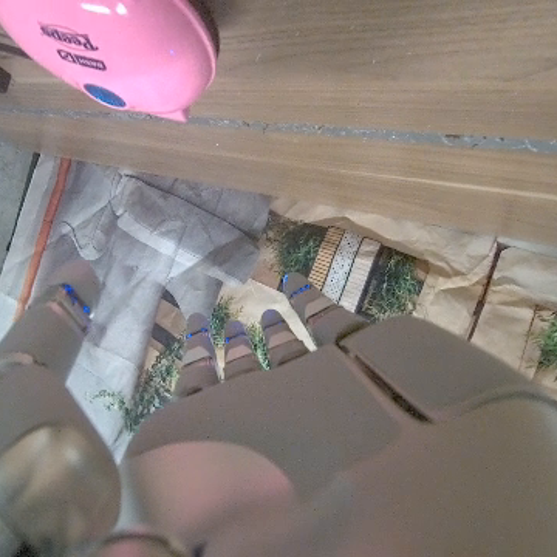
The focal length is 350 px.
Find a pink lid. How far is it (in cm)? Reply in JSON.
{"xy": [130, 48], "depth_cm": 15.8}
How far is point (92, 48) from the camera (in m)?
0.159
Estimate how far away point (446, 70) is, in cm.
21.1
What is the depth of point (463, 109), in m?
0.242
